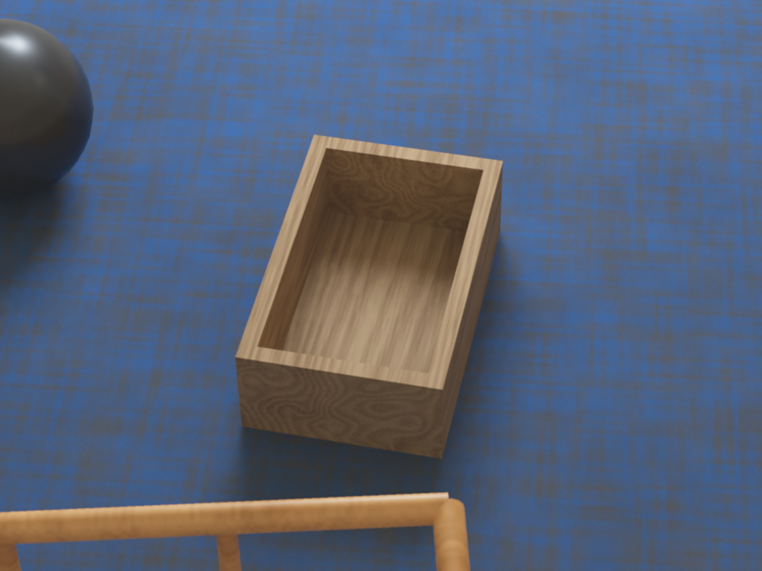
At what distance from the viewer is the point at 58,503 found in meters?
0.715

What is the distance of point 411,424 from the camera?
28.21 inches

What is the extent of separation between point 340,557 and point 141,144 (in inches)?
8.35

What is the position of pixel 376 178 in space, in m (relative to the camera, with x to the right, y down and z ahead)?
(-0.001, -0.039, 0.785)

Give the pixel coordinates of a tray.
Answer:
(371, 297)

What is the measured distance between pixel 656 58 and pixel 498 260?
13.0 centimetres

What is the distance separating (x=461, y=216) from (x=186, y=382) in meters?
0.120

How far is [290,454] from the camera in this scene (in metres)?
0.728

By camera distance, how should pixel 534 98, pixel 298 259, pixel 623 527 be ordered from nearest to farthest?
pixel 623 527
pixel 298 259
pixel 534 98

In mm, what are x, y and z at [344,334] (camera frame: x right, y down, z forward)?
(-13, 17, 761)

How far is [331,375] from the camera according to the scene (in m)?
0.707

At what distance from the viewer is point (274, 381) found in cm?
71.6

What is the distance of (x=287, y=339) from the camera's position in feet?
2.493

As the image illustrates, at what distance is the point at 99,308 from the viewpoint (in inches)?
30.53

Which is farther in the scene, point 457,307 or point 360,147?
point 360,147

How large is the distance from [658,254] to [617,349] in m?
0.049

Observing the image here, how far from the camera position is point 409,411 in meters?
0.712

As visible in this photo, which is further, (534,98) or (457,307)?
(534,98)
